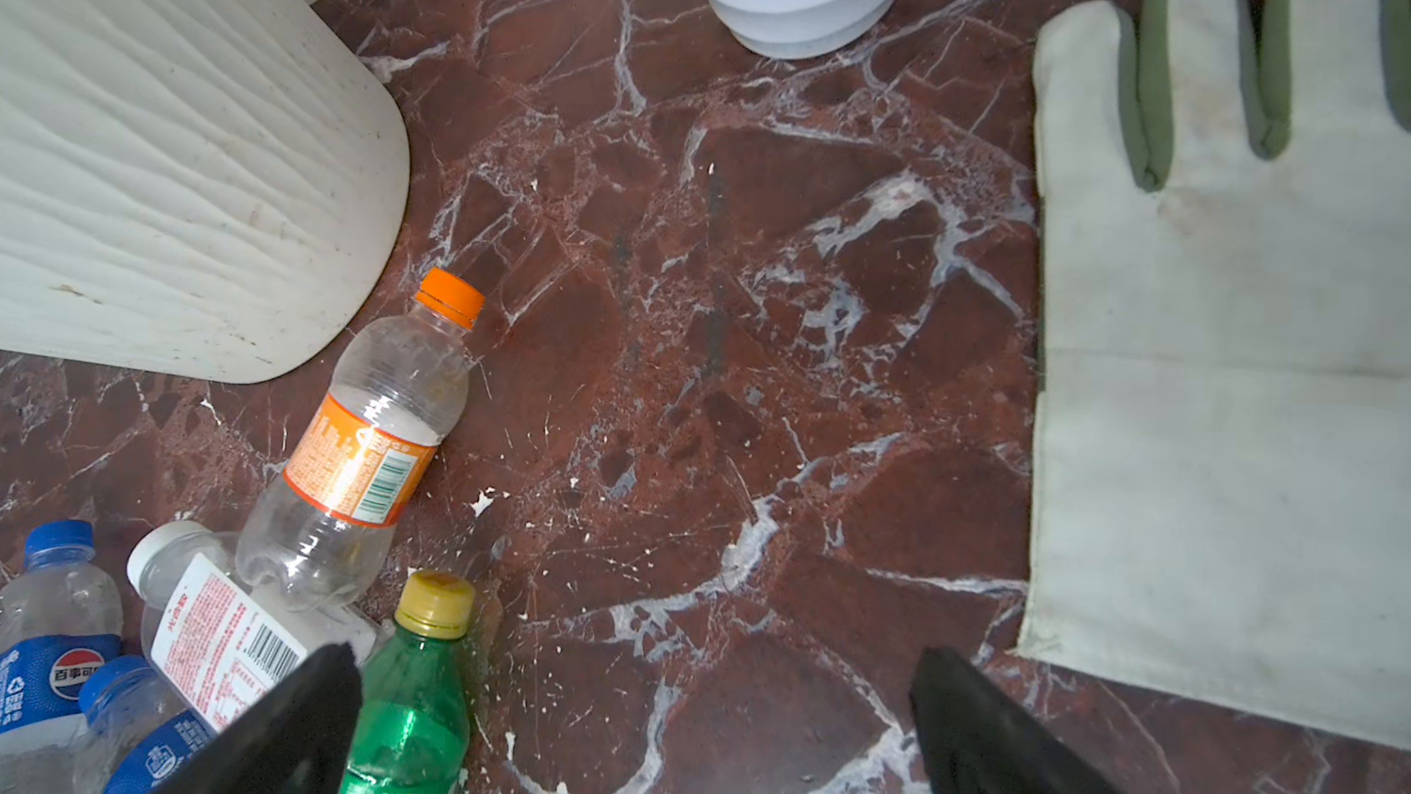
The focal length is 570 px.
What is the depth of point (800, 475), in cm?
23.6
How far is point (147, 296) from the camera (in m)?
0.25
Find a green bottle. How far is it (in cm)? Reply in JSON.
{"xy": [410, 740], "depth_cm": 22.0}
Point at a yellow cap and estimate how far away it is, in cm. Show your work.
Pixel: (439, 598)
Endpoints: (401, 595), (470, 614)
Apparent size = √((470 - 401)² + (614 - 595)²) = 72 px
Physical size ≈ 2.9 cm
Depth = focal length · physical size / apparent size = 570 · 2.9 / 72 = 23.0 cm
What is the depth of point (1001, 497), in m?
0.21
